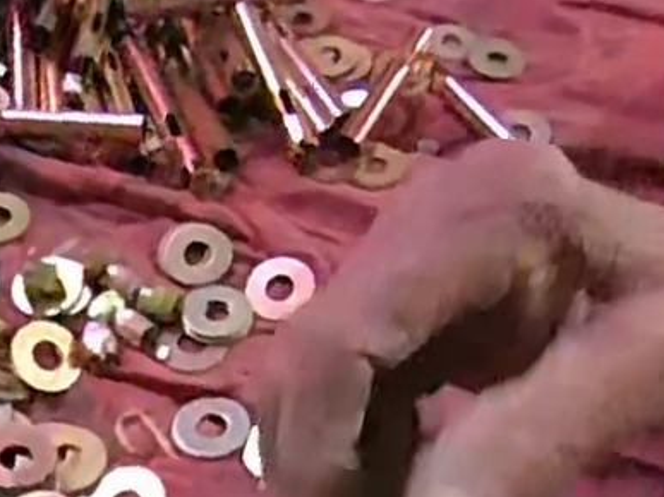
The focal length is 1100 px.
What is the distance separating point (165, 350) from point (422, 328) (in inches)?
6.79

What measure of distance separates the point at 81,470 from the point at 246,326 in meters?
0.079

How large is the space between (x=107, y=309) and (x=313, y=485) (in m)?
0.176

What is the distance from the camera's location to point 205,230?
406 millimetres

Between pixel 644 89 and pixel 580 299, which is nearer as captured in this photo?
pixel 580 299

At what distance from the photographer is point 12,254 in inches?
15.81

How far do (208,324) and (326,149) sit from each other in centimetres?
9.7

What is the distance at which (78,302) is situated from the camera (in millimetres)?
389

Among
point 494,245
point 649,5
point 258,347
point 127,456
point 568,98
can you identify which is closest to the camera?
point 494,245

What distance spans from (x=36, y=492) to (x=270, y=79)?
204 mm

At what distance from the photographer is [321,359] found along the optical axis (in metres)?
0.215

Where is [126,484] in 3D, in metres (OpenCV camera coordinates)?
(-0.064, 0.073, 0.337)

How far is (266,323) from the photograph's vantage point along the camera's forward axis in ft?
1.270

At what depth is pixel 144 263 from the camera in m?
0.397

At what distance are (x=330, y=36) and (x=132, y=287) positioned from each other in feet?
0.573

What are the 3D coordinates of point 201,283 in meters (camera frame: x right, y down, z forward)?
(-0.047, 0.013, 0.396)

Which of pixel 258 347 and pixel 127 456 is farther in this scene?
pixel 258 347

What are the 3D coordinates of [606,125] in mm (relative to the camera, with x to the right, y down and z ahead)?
(115, -51, 470)

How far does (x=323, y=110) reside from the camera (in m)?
0.454

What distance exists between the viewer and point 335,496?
0.222 meters

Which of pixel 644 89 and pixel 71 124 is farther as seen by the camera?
pixel 644 89

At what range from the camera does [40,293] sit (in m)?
0.385

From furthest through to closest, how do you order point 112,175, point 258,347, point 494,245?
point 112,175
point 258,347
point 494,245
